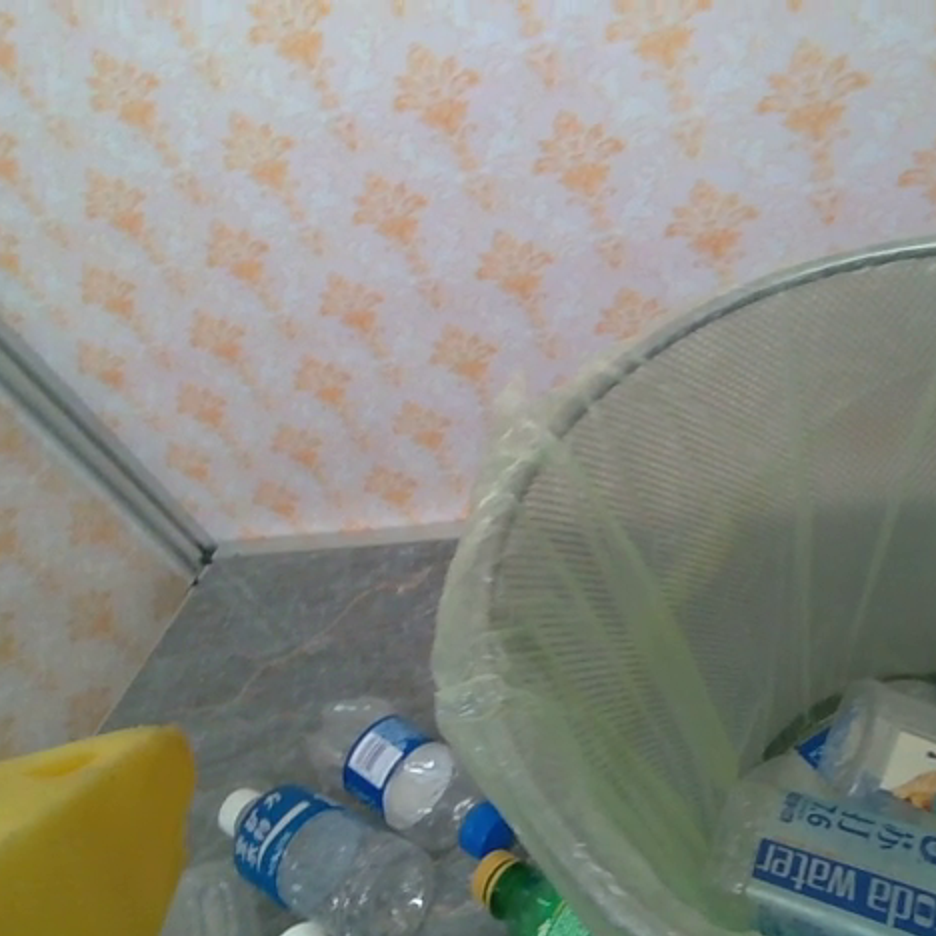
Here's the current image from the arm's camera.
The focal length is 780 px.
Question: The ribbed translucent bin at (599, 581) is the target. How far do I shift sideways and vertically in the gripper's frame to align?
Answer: right by 4 mm, then down by 94 mm

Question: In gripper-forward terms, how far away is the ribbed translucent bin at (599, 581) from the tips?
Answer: roughly 181 mm

